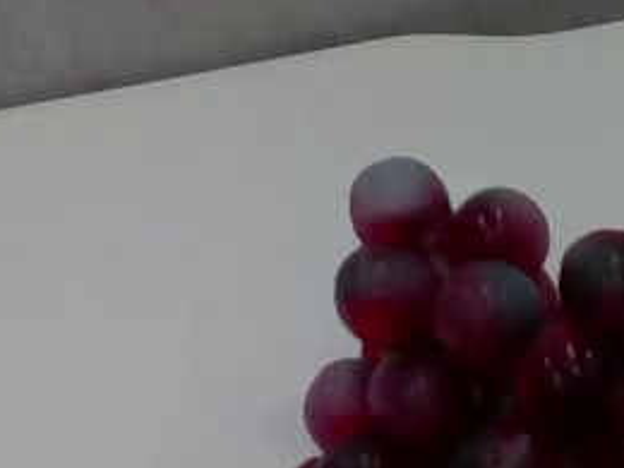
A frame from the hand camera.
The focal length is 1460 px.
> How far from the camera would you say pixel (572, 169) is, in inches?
15.2
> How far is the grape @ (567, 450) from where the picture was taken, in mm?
216
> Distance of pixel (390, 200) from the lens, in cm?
24.1
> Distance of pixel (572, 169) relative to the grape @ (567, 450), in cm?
18.1
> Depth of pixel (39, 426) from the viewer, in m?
0.330
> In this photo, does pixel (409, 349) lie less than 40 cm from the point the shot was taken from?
Yes
